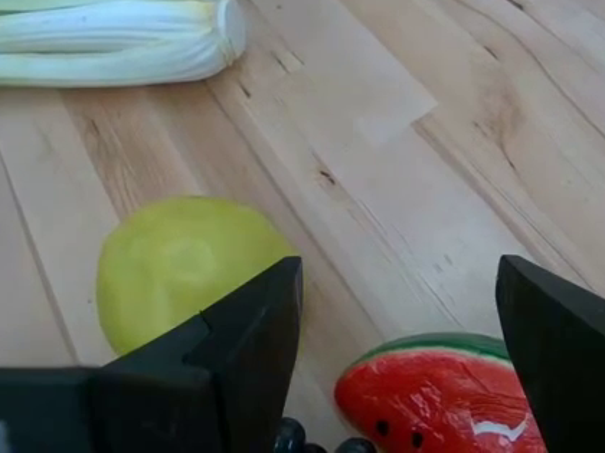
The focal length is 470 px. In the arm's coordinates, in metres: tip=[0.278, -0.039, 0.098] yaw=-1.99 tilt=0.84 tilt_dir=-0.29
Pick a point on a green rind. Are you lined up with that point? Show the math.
Green rind: at (437, 341)
Going straight down, the gripper lands at: (418, 336)
Error right in the image ≈ 0.007 m
Error up in the image ≈ -0.003 m
Image right, in the arm's axes = (cos(yaw), sin(yaw)) = (cos(-1.99), sin(-1.99)) = (-0.407, -0.913)
Image up, in the arm's axes = (-sin(yaw), cos(yaw)) = (0.913, -0.407)
Move = error right * image right + error up * image up = 0.007 * (-0.407, -0.913) + (-0.003) * (0.913, -0.407) = (-0.006, -0.005) m
Target = tip + move = (0.278, -0.039) + (-0.006, -0.005) = (0.272, -0.044) m
Distance to move = sqrt((-0.006)^2 + (-0.005)^2) = 0.008 m
Lined up (within 0.02 m)? 0.008 < 0.02, so yes
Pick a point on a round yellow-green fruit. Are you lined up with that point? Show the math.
Round yellow-green fruit: at (186, 259)
Going straight down, the gripper lands at: (418, 336)
Error right in the image ≈ -0.074 m
Error up in the image ≈ 0.019 m
Image right, in the arm's axes = (cos(yaw), sin(yaw)) = (cos(-1.99), sin(-1.99)) = (-0.407, -0.913)
Image up, in the arm's axes = (-sin(yaw), cos(yaw)) = (0.913, -0.407)
Move = error right * image right + error up * image up = -0.074 * (-0.407, -0.913) + 0.019 * (0.913, -0.407) = (0.047, 0.060) m
Target = tip + move = (0.278, -0.039) + (0.047, 0.060) = (0.325, 0.021) m
Distance to move = sqrt(0.047^2 + 0.060^2) = 0.076 m
Lined up (within 0.02 m)? 0.076 >= 0.02, so no
